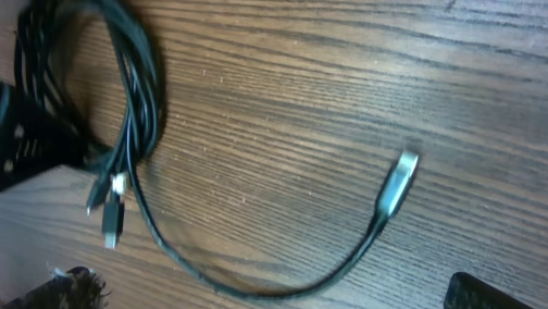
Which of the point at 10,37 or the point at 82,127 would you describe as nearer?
the point at 82,127

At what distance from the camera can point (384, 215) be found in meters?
0.168

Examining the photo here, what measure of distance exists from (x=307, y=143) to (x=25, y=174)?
175 mm

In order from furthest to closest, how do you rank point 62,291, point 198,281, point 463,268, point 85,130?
point 85,130 > point 198,281 > point 463,268 > point 62,291

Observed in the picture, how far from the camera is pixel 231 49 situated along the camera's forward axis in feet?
0.631

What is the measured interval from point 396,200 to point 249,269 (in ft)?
0.328

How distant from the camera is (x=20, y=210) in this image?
13.14 inches

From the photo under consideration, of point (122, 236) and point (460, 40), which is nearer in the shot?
point (460, 40)

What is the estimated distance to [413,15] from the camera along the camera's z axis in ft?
0.484

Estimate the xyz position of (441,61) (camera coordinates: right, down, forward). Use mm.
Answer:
(70, -39, 145)

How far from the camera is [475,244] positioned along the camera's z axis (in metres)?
0.151

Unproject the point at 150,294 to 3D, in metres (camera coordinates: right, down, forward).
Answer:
(-0.093, 0.105, 0.263)

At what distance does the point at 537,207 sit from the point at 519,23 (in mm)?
72

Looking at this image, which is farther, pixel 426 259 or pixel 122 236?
pixel 122 236

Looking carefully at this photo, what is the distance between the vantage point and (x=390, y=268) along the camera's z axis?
17.1 cm

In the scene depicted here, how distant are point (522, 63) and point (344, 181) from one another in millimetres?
87

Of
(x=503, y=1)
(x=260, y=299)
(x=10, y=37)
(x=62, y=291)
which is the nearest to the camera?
(x=62, y=291)

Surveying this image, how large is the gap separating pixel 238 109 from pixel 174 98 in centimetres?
4.7

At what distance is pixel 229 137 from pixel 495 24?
0.136 m

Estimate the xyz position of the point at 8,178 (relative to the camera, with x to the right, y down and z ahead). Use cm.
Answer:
(-15.5, 1.4, 20.5)

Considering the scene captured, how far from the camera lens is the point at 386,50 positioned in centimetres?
15.5

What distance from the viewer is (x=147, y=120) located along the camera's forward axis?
22.5 centimetres

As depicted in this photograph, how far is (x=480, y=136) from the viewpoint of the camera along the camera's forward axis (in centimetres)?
14.3
